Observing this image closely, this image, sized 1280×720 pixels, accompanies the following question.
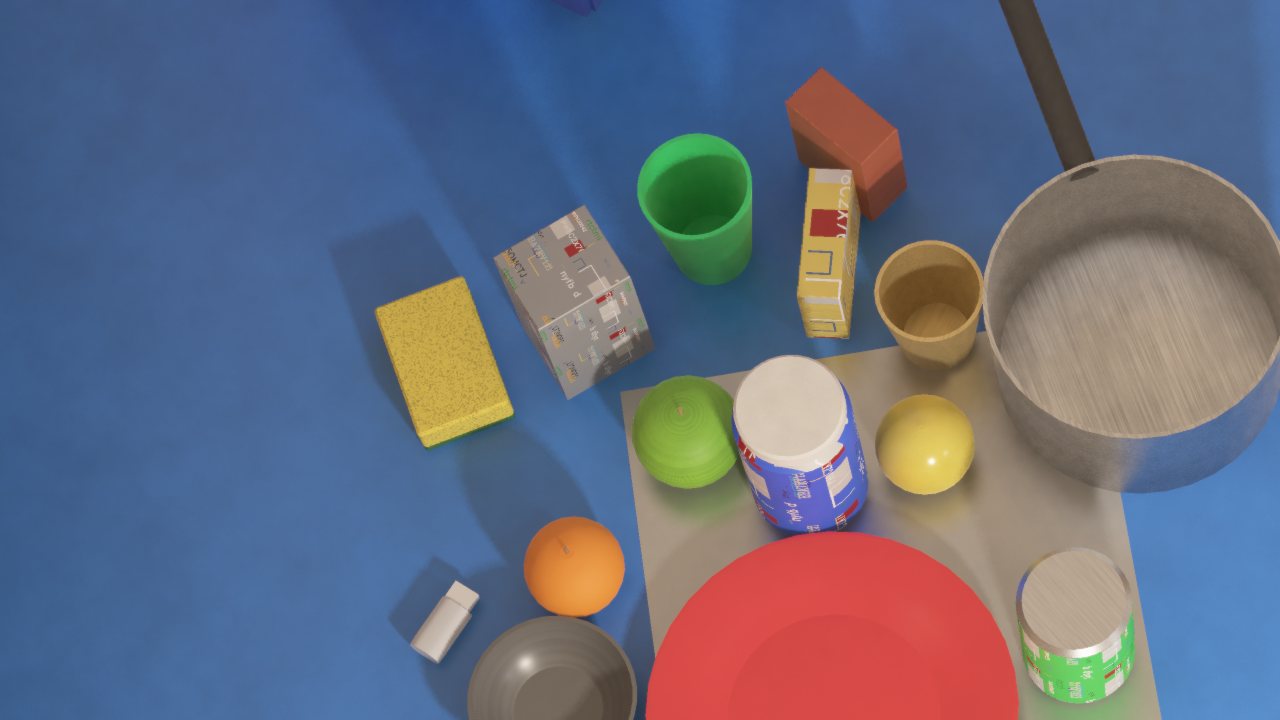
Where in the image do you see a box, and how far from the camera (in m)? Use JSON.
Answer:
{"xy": [575, 301], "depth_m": 2.624}

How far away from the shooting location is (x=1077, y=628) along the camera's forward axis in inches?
99.14

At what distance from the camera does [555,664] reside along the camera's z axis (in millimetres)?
2667

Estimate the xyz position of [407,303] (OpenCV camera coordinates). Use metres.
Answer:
(-0.161, -0.039, 2.749)

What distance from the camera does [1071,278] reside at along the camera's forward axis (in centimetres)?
271.9

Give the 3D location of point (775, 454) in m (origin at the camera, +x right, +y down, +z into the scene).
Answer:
(0.087, 0.060, 2.541)

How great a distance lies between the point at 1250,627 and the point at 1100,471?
142 millimetres

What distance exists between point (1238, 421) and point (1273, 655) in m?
0.157

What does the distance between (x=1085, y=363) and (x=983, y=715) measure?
26.0 centimetres

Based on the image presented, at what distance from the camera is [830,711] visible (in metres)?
2.630

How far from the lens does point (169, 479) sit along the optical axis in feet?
9.051

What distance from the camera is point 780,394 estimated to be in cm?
255.6

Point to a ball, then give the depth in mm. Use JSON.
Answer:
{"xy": [924, 444], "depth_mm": 2625}

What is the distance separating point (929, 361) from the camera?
2.687 metres

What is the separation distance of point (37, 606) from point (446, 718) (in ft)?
0.990

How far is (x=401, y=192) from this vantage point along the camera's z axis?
2.816 meters
